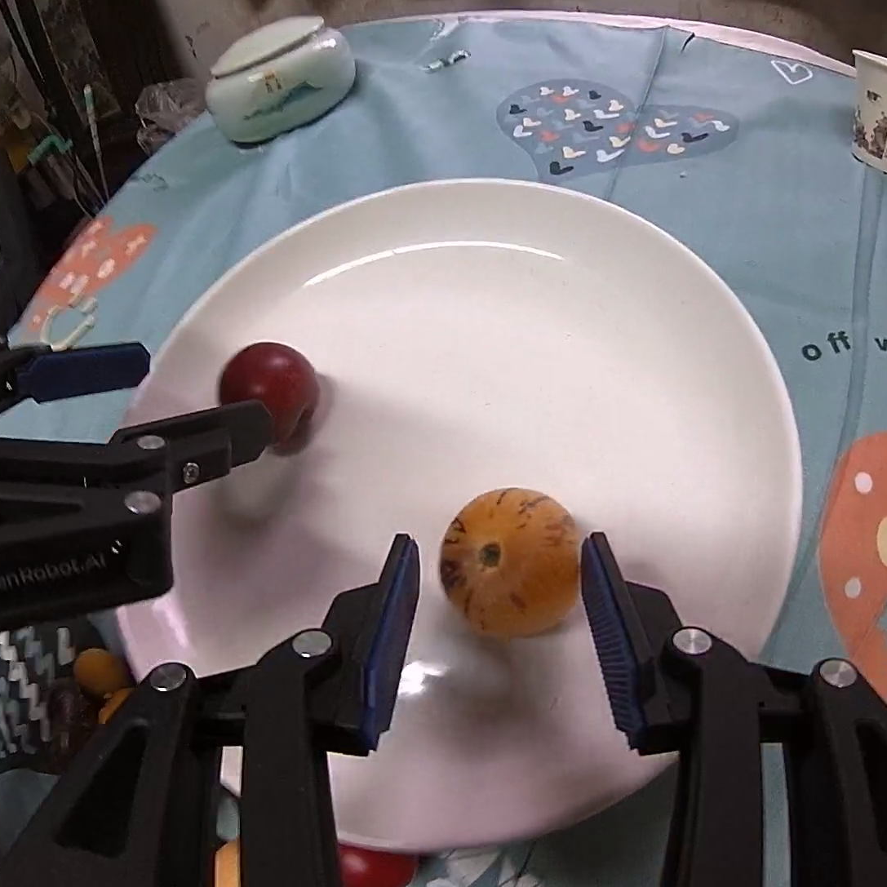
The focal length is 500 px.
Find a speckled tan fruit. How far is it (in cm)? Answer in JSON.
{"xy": [512, 542], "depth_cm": 12.5}
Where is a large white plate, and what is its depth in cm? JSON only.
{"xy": [490, 331], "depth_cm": 20.1}
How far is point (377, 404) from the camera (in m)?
0.19
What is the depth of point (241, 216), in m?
0.28
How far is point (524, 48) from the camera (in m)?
0.37
